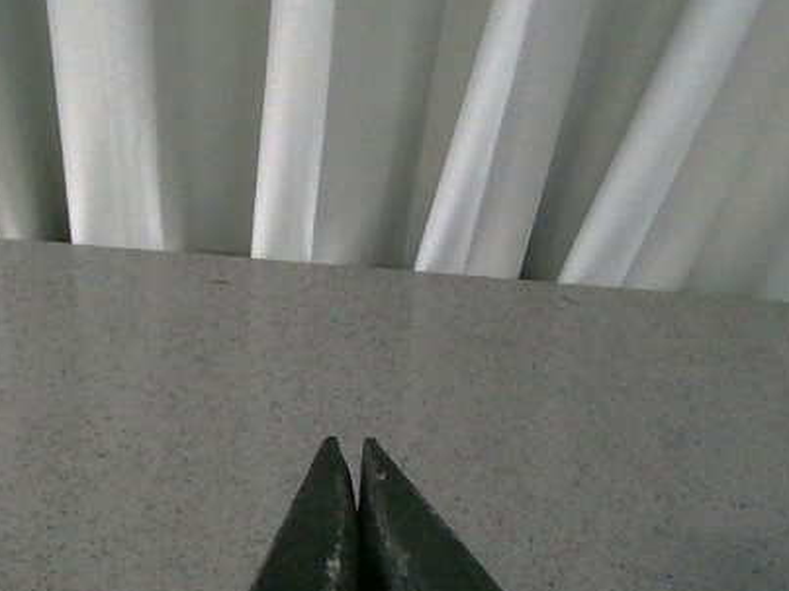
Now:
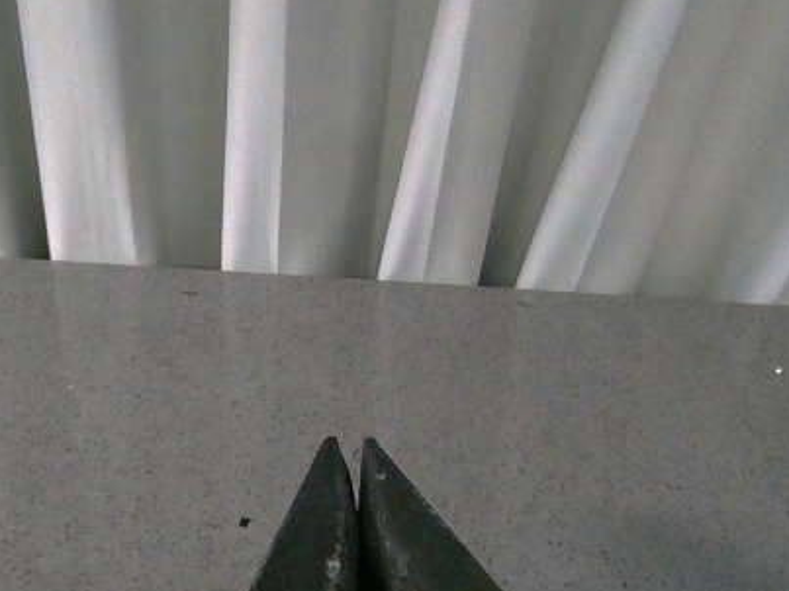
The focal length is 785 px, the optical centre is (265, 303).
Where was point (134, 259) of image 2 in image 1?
[160, 243]
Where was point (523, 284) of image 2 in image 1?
[567, 278]
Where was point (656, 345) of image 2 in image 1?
[708, 348]
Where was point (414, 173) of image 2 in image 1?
[460, 162]
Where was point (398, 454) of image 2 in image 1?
[446, 464]
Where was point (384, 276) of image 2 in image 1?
[422, 268]
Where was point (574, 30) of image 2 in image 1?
[637, 13]
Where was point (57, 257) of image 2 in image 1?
[79, 240]
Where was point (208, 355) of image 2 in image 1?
[243, 351]
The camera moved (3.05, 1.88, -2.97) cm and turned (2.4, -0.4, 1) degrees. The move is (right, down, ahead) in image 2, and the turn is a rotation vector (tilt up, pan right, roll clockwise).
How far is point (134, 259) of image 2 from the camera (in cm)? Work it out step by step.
Match in image 1: (160, 243)
Lens distortion: small
Without the rotation = (160, 243) rotated by (-2.4, 0.4, -1) degrees = (165, 278)
Disparity in x = 165 - 134 = 31 px
Pixels from centre = 165 - 265 = -100 px
Depth = (focal length * move right - pixels from centre * move ahead) / disparity = (785 * 3.05 - (-100) * (-2.97)) / 31 = (2394.25 - 297) / 31 = 2097.25 / 31 = 67.7 cm
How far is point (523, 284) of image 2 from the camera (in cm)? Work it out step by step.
Match in image 1: (567, 278)
Lens distortion: small
Without the rotation = (567, 278) rotated by (-2.4, 0.4, -1) degrees = (573, 306)
Disparity in x = 573 - 523 = 50 px
Pixels from centre = 573 - 265 = 308 px
Depth = (focal length * move right - pixels from centre * move ahead) / disparity = (785 * 3.05 - 308 * (-2.97)) / 50 = (2394.25 - (-914.76)) / 50 = 3309.01 / 50 = 66.2 cm
